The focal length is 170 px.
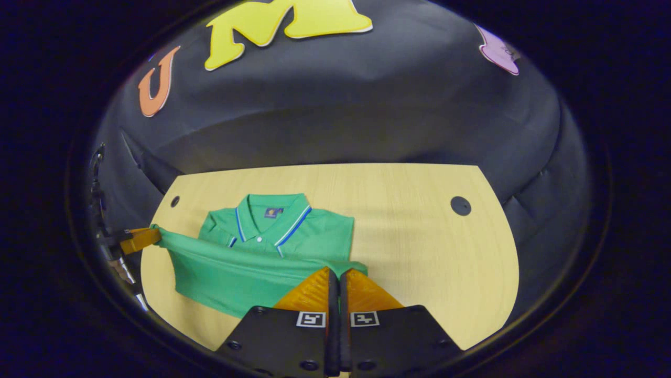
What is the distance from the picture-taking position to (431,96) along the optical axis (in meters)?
0.238

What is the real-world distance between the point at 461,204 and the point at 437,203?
0.065m

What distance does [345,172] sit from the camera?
0.405 m

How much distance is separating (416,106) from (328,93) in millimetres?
172

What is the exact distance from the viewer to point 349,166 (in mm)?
419

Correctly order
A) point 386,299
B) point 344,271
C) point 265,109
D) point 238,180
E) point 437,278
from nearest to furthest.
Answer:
point 386,299 < point 344,271 < point 437,278 < point 265,109 < point 238,180

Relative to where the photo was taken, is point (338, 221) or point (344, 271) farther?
point (338, 221)

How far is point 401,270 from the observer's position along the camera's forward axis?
0.763ft

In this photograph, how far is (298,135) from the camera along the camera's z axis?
35.0 centimetres

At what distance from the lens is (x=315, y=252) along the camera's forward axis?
27.3 cm

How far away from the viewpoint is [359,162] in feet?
1.376

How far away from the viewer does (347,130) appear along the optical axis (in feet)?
1.098

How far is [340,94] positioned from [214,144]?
1.172 ft

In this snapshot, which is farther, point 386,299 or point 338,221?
point 338,221

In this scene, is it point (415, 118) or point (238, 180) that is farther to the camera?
point (238, 180)

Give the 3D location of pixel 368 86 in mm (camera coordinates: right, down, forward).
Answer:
(59, -217, 242)

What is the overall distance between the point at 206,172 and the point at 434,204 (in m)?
0.690

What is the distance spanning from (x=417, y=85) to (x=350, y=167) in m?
0.272

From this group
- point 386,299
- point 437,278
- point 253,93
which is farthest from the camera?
point 253,93

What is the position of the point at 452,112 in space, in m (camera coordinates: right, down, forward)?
(0.249, -0.195, 0.255)

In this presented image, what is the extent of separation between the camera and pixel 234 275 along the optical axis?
218 mm

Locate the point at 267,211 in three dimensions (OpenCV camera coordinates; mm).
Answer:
(-149, 43, 342)
